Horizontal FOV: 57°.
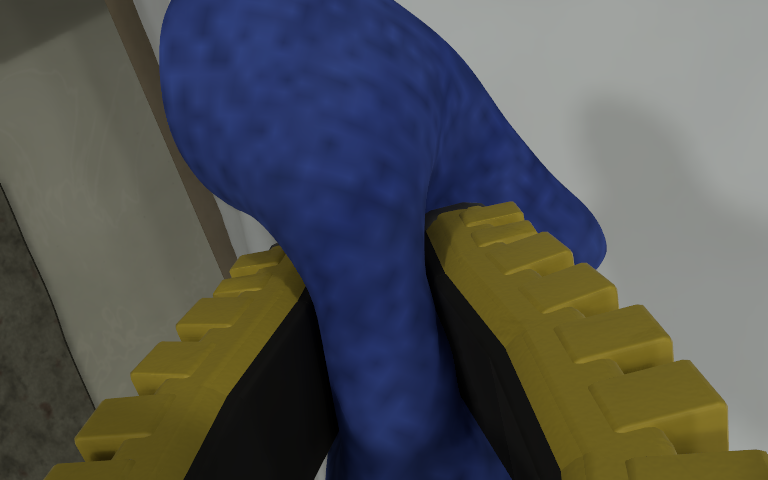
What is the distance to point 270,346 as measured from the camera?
109 millimetres

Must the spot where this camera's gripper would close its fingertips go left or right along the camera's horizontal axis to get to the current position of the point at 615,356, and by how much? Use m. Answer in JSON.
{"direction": "right", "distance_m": 0.027}

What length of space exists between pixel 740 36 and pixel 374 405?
0.360m

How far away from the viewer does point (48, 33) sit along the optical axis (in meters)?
1.019

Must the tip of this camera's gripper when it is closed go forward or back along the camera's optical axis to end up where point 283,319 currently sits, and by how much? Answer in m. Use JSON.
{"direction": "back", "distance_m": 0.025}

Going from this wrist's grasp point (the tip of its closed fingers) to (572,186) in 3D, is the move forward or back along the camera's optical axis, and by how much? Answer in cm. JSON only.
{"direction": "forward", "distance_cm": 25.6}

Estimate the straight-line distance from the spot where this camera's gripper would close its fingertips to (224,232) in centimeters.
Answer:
54.2

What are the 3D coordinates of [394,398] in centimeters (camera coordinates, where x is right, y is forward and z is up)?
(0.2, 10.9, -2.4)

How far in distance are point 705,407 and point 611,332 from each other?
0.016 metres

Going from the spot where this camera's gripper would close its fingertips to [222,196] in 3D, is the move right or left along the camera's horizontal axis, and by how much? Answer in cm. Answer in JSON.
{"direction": "left", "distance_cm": 3.0}

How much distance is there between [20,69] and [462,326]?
43.39 inches

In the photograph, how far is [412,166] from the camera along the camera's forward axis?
0.380 ft

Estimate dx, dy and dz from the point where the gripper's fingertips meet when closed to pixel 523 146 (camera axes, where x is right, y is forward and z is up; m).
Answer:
(0.029, 0.011, 0.031)

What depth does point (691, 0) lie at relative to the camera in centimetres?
38.2

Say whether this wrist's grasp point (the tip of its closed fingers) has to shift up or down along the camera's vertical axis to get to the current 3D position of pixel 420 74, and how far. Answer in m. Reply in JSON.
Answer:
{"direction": "up", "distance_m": 0.040}

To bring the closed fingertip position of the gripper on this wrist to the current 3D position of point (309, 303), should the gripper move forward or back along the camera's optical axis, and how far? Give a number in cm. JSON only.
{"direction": "back", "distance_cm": 2.1}

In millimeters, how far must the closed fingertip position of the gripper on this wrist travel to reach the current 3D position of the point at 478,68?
285

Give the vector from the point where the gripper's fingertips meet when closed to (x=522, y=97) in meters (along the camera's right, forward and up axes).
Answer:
(0.077, 0.257, 0.091)

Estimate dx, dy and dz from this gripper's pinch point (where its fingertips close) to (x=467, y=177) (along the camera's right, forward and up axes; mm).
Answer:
(16, 3, 23)

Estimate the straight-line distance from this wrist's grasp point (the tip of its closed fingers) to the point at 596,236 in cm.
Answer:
5.0
